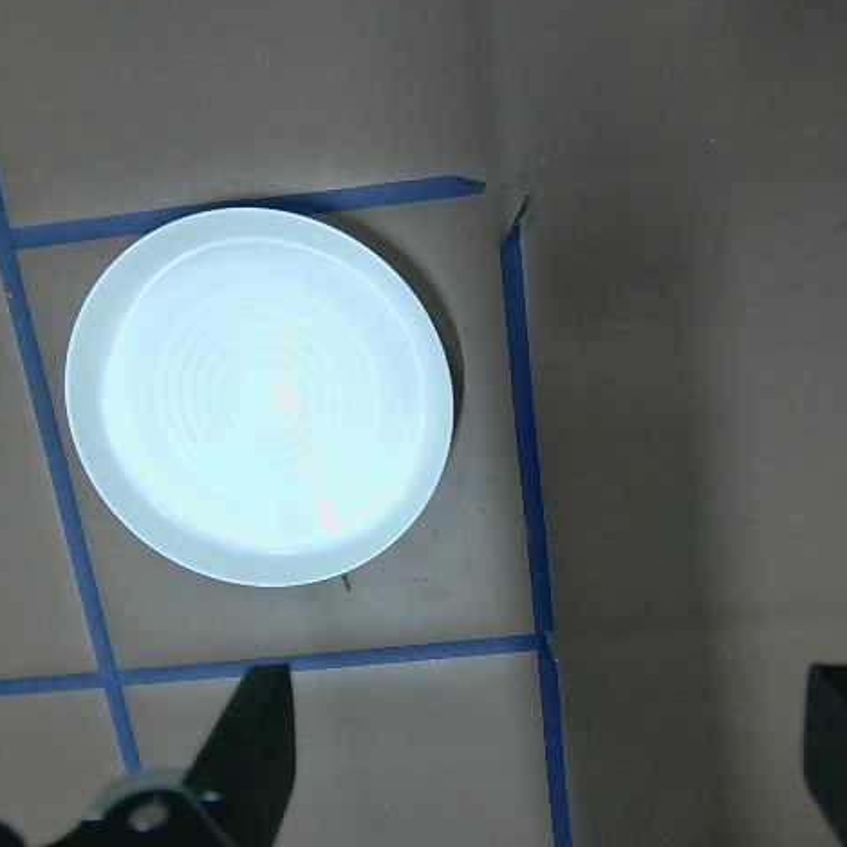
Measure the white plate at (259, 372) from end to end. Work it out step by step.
Real size ≈ 18.2 cm
Edge pixels: (67, 396), (452, 396)
Apparent size = 452 − 67 = 385 px
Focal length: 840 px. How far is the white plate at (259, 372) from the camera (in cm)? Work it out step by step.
Distance = focal length × real size / apparent size = 840 × 18.2 / 385 = 39.7 cm
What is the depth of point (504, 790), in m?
0.47
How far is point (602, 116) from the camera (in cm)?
36.8
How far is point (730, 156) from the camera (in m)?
0.37
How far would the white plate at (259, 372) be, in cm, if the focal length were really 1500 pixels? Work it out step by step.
Distance = focal length × real size / apparent size = 1500 × 18.2 / 385 = 70.9 cm
